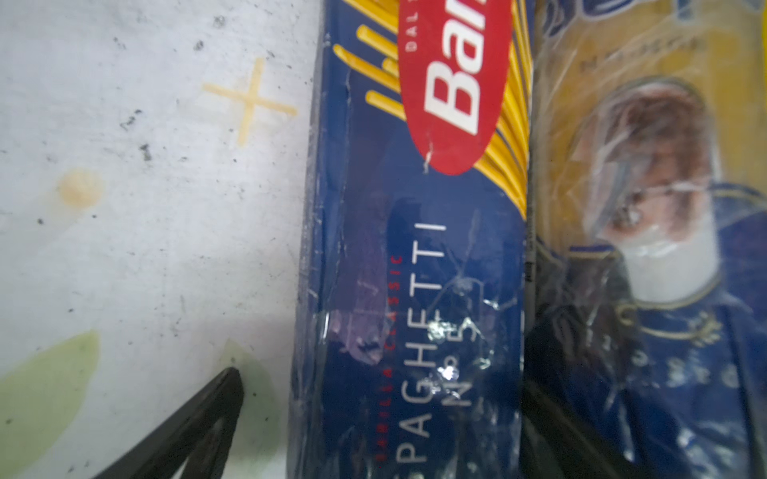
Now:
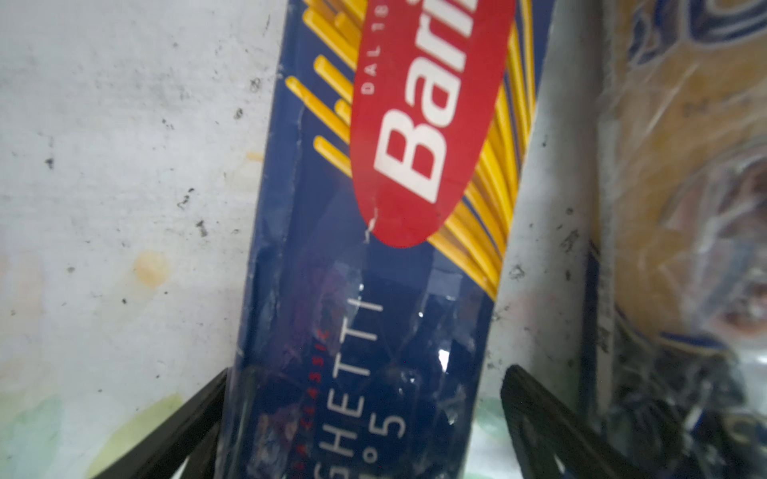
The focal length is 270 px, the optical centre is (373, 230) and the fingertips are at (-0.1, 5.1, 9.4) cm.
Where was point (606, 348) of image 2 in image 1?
[530, 278]
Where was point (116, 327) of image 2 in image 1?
[26, 250]
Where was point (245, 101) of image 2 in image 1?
[206, 34]
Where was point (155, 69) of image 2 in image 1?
out of view
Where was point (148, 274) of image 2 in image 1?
[74, 194]
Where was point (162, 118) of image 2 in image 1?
[114, 36]
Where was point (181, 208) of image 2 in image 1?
[124, 129]
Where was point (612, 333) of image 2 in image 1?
[534, 262]
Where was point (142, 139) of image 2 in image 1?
[88, 53]
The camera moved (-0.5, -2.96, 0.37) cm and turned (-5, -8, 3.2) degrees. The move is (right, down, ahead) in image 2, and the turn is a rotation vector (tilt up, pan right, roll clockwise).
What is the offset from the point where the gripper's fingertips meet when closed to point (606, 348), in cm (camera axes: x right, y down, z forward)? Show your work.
Match in image 1: (530, 278)
Lens distortion: small
With the camera's turn undone = (530, 278) rotated by (5, 8, -3.2) degrees = (585, 247)
Parallax in y = 247 − 348 = -101 px
Pixels from centre = 247 − 230 = 17 px
Depth = (focal length × move down − pixels from centre × move ahead) ÷ parallax = (270 × (-2.96) − 17 × 0.37) ÷ (-101) = (-799.2 − 6.29) ÷ (-101) = -805.49 ÷ (-101) = 8.0 cm
Right of the camera ≈ 6.9 cm
Down from the camera ≈ 3.3 cm
Offset = (right, down, depth) − fingertips = (6.9, 3.3, 8.0) − (-0.1, 5.1, 9.4) = (7.0, -1.8, -1.4) cm
Between the fingers? no
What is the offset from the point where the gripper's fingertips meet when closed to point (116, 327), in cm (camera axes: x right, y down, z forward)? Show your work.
Match in image 1: (26, 250)
Lens distortion: small
With the camera's turn undone = (26, 250) rotated by (5, 8, -3.2) degrees = (113, 241)
Parallax in y = 241 − 327 = -86 px
Pixels from centre = 241 − 230 = 11 px
Depth = (focal length × move down − pixels from centre × move ahead) ÷ parallax = (270 × (-2.96) − 11 × 0.37) ÷ (-86) = (-799.2 − 4.07) ÷ (-86) = -803.27 ÷ (-86) = 9.3 cm
Right of the camera ≈ -8.9 cm
Down from the camera ≈ 3.1 cm
Offset = (right, down, depth) − fingertips = (-8.9, 3.1, 9.3) − (-0.1, 5.1, 9.4) = (-8.8, -2.0, -0.1) cm
Between the fingers? no
